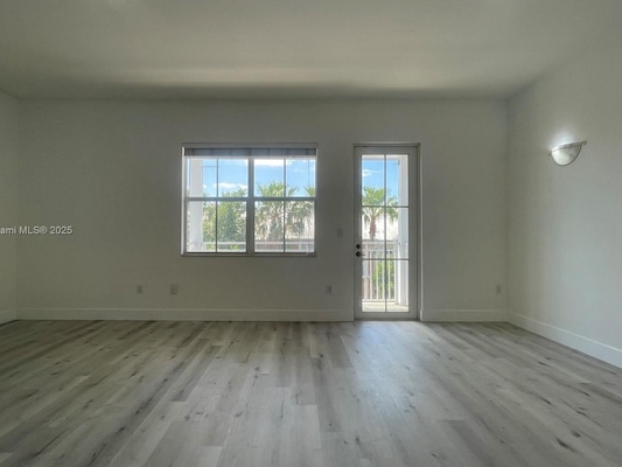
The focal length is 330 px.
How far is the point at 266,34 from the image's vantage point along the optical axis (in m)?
2.92

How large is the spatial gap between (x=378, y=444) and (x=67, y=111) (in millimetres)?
5337

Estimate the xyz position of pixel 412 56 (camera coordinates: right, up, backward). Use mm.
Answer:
(1022, 1796, -3366)

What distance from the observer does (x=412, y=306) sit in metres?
4.59

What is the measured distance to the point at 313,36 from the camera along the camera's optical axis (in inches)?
117

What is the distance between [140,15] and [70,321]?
3.81 m

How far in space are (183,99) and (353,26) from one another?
2629mm

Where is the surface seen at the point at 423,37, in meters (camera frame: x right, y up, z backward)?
(1.02, 1.79, -3.04)

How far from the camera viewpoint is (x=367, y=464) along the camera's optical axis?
64.8 inches

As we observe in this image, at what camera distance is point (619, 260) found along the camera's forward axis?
3031 millimetres

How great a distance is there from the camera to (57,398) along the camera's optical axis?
2.20 meters

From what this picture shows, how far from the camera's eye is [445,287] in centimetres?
453

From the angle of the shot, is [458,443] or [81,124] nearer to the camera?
[458,443]

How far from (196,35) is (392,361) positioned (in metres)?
3.47

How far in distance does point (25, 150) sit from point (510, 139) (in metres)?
6.61

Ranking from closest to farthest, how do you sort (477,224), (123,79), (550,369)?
(550,369), (123,79), (477,224)

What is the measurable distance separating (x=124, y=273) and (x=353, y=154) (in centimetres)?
352

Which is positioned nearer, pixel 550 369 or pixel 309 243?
pixel 550 369

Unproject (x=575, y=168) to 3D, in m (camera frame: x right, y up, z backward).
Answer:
(2.72, 0.67, -3.51)

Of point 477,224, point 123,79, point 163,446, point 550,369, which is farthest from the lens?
point 477,224

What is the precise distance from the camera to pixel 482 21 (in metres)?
2.84

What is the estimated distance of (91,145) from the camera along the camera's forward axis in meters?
4.38

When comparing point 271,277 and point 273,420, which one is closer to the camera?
point 273,420
